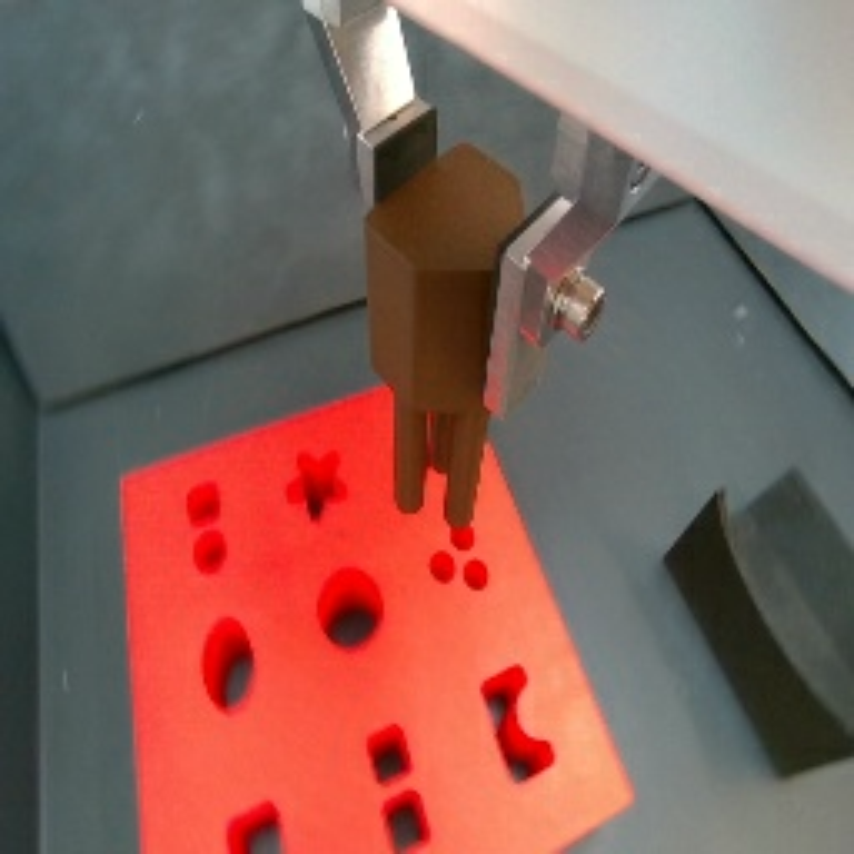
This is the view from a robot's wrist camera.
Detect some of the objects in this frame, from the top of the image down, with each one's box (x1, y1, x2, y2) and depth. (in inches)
1. red board with holes: [123, 390, 630, 854]; 10.9 in
2. dark curved block: [664, 474, 854, 774]; 14.1 in

